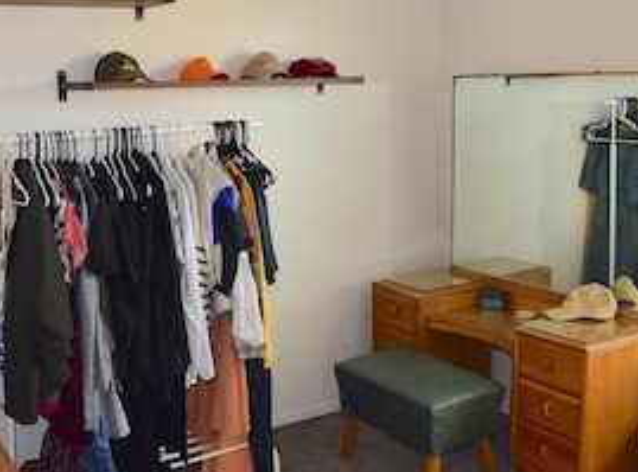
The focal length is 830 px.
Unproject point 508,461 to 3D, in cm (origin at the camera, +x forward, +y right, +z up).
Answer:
(364, 82, -99)

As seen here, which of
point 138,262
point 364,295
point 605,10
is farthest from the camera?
point 364,295

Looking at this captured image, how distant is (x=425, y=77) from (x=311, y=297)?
1266mm

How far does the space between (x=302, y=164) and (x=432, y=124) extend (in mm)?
818

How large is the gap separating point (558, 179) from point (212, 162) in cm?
155

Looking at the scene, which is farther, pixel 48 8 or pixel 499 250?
pixel 499 250

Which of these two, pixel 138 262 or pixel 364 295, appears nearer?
pixel 138 262

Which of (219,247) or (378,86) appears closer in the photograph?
(219,247)

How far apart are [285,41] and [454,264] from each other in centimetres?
140

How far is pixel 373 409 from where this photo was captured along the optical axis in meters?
3.36

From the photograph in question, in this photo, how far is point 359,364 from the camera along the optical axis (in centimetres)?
350

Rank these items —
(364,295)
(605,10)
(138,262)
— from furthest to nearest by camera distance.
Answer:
(364,295)
(605,10)
(138,262)

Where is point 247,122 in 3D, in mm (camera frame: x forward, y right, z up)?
(3601, -315, 488)

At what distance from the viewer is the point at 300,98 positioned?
3862mm

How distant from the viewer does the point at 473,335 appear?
3.64 metres

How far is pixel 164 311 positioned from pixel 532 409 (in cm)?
151

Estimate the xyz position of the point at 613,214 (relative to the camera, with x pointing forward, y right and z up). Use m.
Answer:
(3.53, 1.21, 0.08)

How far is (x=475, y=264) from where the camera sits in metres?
4.14

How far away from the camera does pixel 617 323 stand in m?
3.37

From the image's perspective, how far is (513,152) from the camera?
12.9 ft

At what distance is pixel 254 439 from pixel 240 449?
7 centimetres

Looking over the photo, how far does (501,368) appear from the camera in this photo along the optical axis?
13.5ft

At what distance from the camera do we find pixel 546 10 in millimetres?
3761
